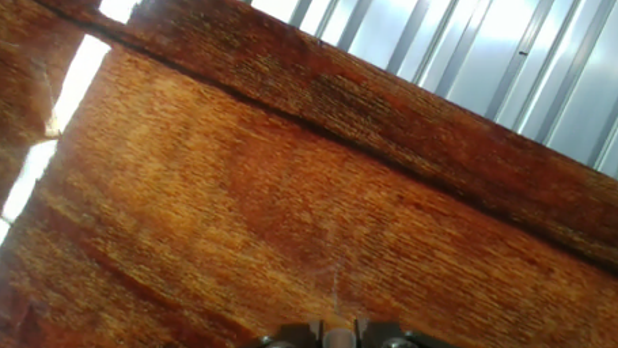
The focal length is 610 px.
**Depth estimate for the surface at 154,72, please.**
Roughly 46.4 cm.

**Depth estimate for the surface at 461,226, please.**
Roughly 44.1 cm.

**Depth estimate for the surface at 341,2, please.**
Roughly 45.1 cm.

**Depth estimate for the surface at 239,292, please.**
Roughly 45.9 cm.

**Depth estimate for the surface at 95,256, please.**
Roughly 47.0 cm.

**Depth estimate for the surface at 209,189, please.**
Roughly 46.1 cm.

